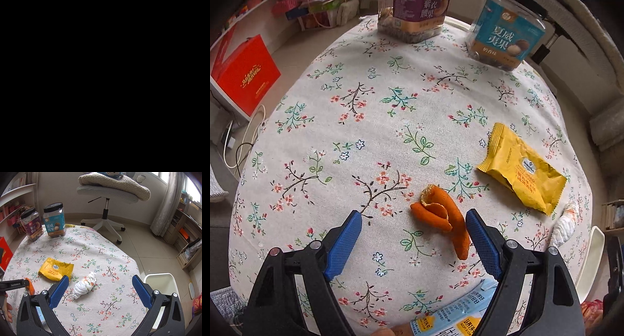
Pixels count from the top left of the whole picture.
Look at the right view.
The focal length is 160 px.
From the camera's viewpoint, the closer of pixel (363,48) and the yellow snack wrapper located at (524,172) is the yellow snack wrapper located at (524,172).
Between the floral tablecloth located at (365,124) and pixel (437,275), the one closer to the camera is pixel (437,275).
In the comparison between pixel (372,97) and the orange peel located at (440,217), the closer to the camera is the orange peel located at (440,217).
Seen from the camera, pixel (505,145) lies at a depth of 15.3 centimetres.
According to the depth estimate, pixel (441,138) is 15.6 centimetres from the camera.
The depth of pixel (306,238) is 11.5 centimetres.
